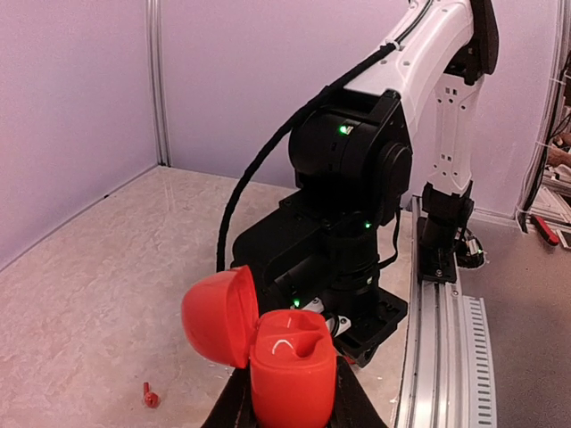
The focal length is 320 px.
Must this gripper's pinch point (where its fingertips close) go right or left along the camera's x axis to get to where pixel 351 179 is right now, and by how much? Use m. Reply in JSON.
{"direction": "right", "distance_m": 0.041}

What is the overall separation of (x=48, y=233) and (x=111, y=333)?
395mm

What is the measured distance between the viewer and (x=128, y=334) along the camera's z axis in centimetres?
36.8

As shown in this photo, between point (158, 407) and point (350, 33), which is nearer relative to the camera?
point (158, 407)

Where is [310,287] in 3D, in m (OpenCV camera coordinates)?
(0.017, 0.050, 0.214)

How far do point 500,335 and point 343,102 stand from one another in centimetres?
40.3

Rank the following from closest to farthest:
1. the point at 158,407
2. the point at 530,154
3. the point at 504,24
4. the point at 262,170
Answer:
the point at 158,407
the point at 504,24
the point at 530,154
the point at 262,170

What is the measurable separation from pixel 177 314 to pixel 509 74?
2.586 feet

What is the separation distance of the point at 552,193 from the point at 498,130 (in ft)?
1.66

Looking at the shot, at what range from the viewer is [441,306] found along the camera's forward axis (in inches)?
16.78

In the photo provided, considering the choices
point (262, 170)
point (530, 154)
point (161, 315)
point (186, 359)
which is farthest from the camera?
point (262, 170)

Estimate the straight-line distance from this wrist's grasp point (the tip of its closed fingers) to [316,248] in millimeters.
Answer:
126

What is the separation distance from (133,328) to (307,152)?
1.123 ft

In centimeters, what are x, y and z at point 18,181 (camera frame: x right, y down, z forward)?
(-55.4, -6.9, 48.2)

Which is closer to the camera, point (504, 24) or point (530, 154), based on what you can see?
point (504, 24)

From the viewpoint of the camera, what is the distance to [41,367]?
0.963ft

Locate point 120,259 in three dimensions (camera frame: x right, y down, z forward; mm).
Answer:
(-293, 80, 502)

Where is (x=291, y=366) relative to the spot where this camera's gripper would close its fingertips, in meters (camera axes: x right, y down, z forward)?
(0.000, -0.019, -0.034)

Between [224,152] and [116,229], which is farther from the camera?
[224,152]

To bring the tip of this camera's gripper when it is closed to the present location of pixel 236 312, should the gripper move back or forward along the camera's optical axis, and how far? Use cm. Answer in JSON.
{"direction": "back", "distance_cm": 2.2}

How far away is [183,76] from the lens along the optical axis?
79.0 cm

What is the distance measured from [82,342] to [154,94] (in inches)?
28.49

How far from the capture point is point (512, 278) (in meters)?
0.47

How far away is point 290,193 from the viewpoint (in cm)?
74.2

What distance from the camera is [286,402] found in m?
0.06

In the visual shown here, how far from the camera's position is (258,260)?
0.626 ft

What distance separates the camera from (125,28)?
648mm
